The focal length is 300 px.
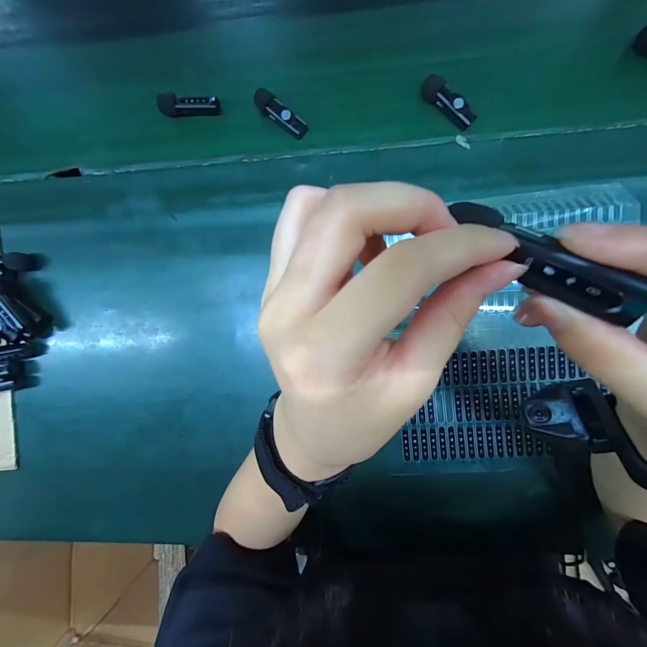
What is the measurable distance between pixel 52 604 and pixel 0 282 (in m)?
0.62

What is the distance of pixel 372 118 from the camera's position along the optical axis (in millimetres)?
346

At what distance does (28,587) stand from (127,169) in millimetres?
701

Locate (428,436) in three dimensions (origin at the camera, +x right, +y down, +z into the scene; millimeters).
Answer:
(105, 113, 302)

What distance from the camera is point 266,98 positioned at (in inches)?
12.22

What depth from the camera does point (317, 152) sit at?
0.32 metres

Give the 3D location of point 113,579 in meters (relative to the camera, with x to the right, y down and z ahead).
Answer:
(-0.469, 0.572, 0.673)

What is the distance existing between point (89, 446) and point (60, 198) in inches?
11.05

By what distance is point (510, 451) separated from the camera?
29.5cm

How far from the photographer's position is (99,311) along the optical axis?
333 mm

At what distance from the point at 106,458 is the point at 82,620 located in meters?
0.57

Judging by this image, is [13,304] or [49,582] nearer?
[13,304]

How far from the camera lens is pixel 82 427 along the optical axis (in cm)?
34.2

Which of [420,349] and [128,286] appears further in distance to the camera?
[128,286]

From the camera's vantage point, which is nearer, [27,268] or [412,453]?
[412,453]

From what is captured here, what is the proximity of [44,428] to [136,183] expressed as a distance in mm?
299

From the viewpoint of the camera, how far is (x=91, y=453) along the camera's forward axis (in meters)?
0.34

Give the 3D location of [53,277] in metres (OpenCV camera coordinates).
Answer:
(-0.308, -0.052, 0.344)

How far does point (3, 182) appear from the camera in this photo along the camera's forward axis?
1.145 ft

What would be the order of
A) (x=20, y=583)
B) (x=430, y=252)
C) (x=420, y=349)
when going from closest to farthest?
(x=430, y=252) → (x=420, y=349) → (x=20, y=583)

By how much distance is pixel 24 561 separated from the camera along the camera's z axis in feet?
1.65

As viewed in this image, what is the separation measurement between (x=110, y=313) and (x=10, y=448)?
0.631 feet

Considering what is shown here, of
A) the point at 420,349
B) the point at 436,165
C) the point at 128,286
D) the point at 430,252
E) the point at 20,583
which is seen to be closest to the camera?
the point at 430,252
